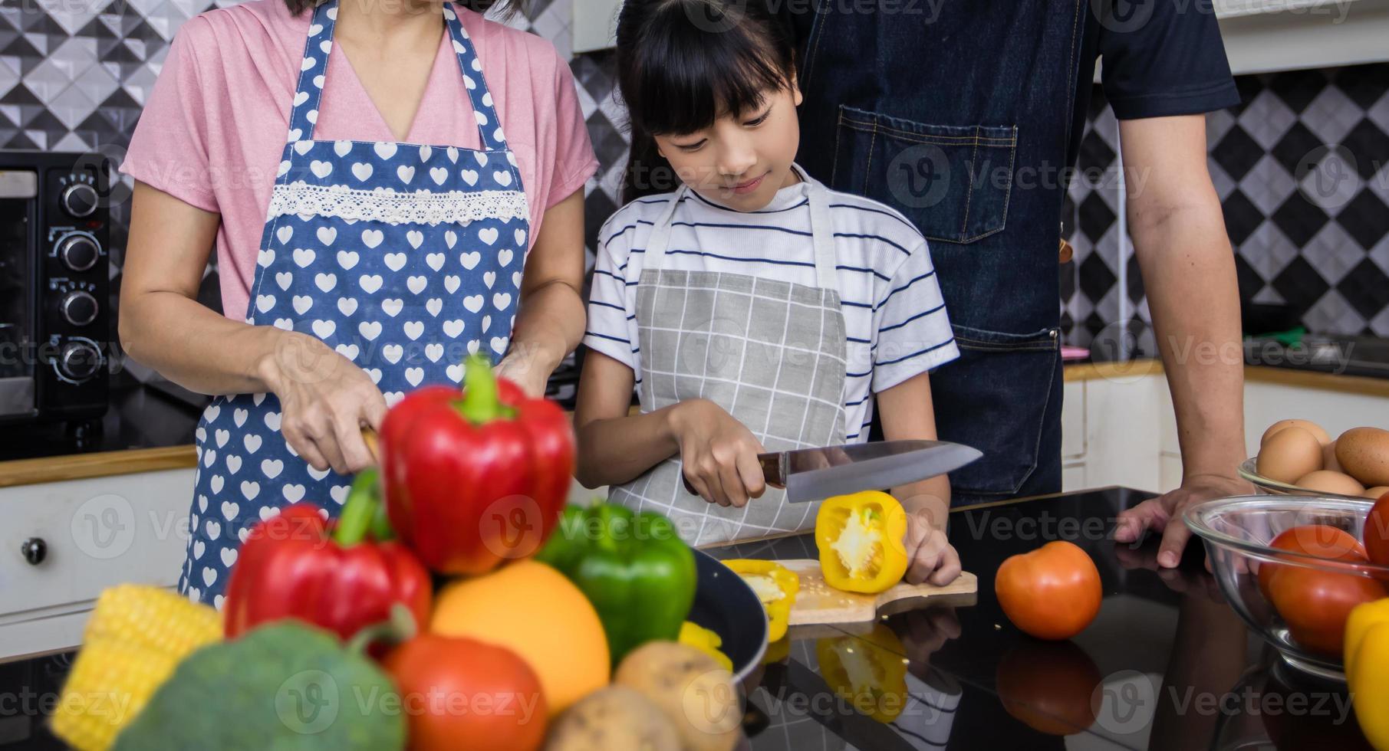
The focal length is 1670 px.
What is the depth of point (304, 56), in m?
1.48
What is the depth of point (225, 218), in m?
1.43
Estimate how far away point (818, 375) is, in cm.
164.2
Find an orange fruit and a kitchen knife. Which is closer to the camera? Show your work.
Orange fruit: pixel (531, 626), depth ≈ 80.4 cm
Kitchen knife: pixel (860, 465), depth ≈ 131.5 cm
Comparison: 80.4 < 131.5
Closer to the camera: orange fruit
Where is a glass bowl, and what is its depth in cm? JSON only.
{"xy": [1282, 487], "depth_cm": 126.6}
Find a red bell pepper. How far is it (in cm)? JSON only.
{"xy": [475, 472], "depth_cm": 80.8}
